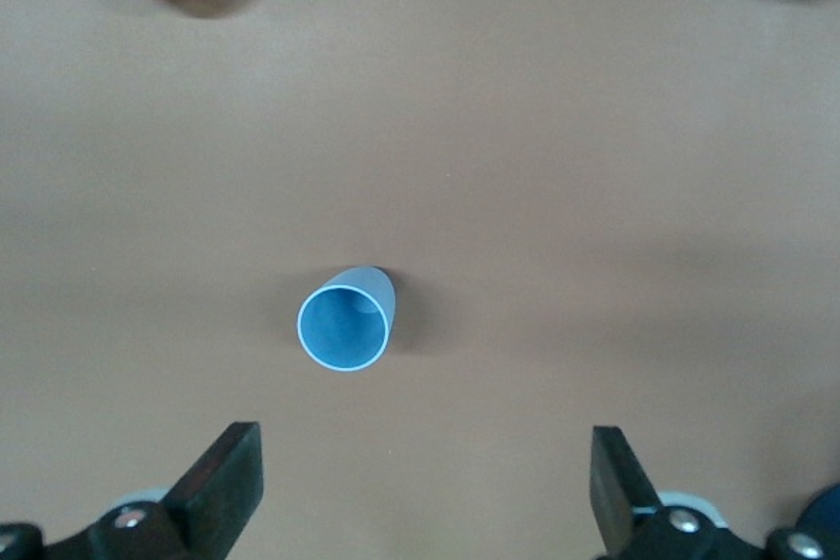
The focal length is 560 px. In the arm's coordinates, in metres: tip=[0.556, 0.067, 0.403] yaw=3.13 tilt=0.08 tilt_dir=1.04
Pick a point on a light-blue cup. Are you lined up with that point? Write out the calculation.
Light-blue cup: pixel (346, 319)
Spot straight below the gripper: (469, 219)
Gap right in the image ≈ -0.123 m
Gap up in the image ≈ -0.093 m
Image right, in the arm's axes = (cos(yaw), sin(yaw)) = (cos(3.13), sin(3.13)) = (-1.000, 0.012)
Image up, in the arm's axes = (-sin(yaw), cos(yaw)) = (-0.012, -1.000)
Move = gap right × image right + gap up × image up = -0.123 × (-1.000, 0.012) + (-0.093) × (-0.012, -1.000) = (0.124, 0.092) m
Target = tip + move = (0.556, 0.067) + (0.124, 0.092) = (0.680, 0.159) m
Distance to move = √(0.124² + 0.092²) = 0.154 m
Lined up (within 0.02 m)? 0.154 ≥ 0.02, so no
